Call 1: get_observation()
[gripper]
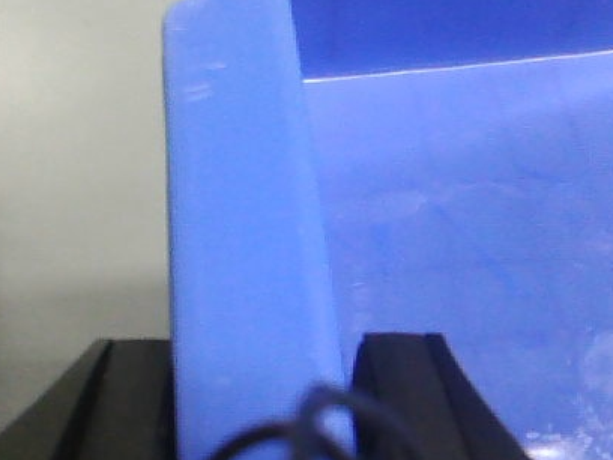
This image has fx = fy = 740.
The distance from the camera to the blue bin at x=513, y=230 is 30.4 centimeters.
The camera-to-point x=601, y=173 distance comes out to 31.6 centimeters.
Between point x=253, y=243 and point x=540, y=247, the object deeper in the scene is point x=540, y=247.
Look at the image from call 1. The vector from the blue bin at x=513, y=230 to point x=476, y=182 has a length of 2.4 centimeters.
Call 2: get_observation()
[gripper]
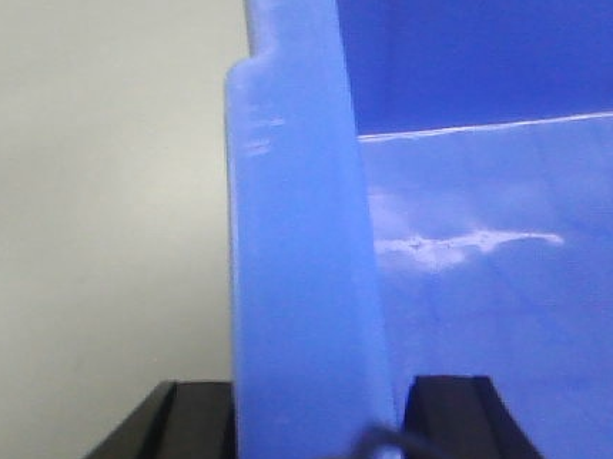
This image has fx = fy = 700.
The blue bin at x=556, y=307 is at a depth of 28.4 centimeters.
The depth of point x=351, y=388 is 9.2 centimeters.
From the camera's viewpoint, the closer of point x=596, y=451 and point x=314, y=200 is point x=314, y=200.
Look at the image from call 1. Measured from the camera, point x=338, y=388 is 10.1 centimeters away.
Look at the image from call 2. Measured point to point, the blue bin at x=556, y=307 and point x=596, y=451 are 5.6 centimeters apart.
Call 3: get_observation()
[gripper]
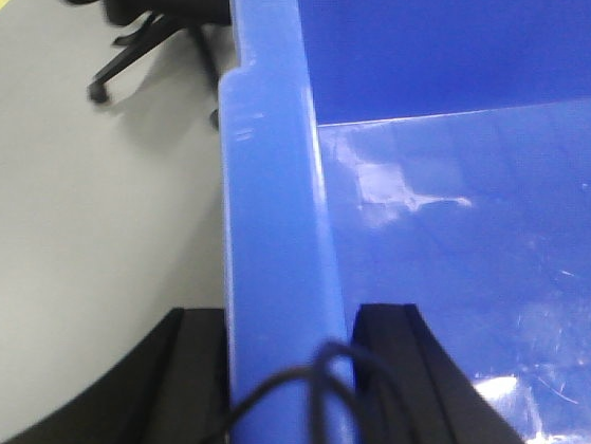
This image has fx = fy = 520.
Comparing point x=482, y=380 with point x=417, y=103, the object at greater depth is point x=417, y=103.
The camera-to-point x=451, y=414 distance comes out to 7.9 centimeters.
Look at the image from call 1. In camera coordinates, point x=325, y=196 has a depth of 29.8 centimeters.
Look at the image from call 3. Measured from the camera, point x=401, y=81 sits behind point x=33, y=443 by 22.1 centimeters.
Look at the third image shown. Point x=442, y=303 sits 28.1 centimeters from the camera.
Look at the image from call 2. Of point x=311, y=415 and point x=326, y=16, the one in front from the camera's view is point x=311, y=415.
